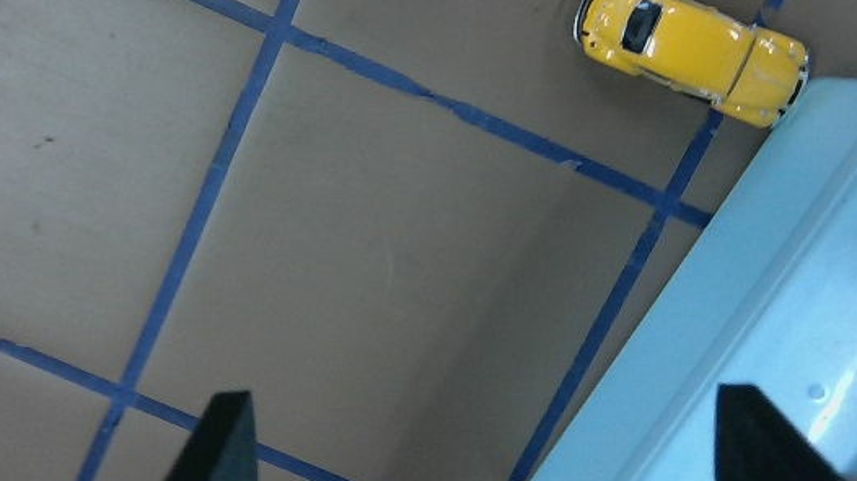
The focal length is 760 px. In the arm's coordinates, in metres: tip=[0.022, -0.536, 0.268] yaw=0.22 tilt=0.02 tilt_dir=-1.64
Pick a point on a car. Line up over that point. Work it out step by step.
Car: at (636, 26)
Spot straight below the gripper: (448, 175)
Gap right in the image ≈ 0.093 m
Gap up in the image ≈ 0.080 m
Image right, in the arm's axes = (cos(yaw), sin(yaw)) = (cos(0.22), sin(0.22)) = (0.976, 0.218)
Image up, in the arm's axes = (-sin(yaw), cos(yaw)) = (-0.218, 0.976)
Move = gap right * image right + gap up * image up = 0.093 * (0.976, 0.218) + 0.080 * (-0.218, 0.976) = (0.073, 0.098) m
Goal = tip + move = (0.022, -0.536) + (0.073, 0.098) = (0.095, -0.438) m
Length of the move = sqrt(0.073^2 + 0.098^2) = 0.122 m
Lined up to begin with (within 0.02 m)? 0.122 >= 0.02, so no
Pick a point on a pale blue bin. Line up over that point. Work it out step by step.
Pale blue bin: at (805, 295)
Spot straight below the gripper: (448, 175)
Gap right in the image ≈ 0.202 m
Gap up in the image ≈ -0.074 m
Image right, in the arm's axes = (cos(yaw), sin(yaw)) = (cos(0.22), sin(0.22)) = (0.976, 0.218)
Image up, in the arm's axes = (-sin(yaw), cos(yaw)) = (-0.218, 0.976)
Move = gap right * image right + gap up * image up = 0.202 * (0.976, 0.218) + (-0.074) * (-0.218, 0.976) = (0.213, -0.028) m
Goal = tip + move = (0.022, -0.536) + (0.213, -0.028) = (0.235, -0.564) m
Length of the move = sqrt(0.213^2 + (-0.028)^2) = 0.215 m
Lined up to begin with (within 0.02 m)? 0.215 >= 0.02, so no
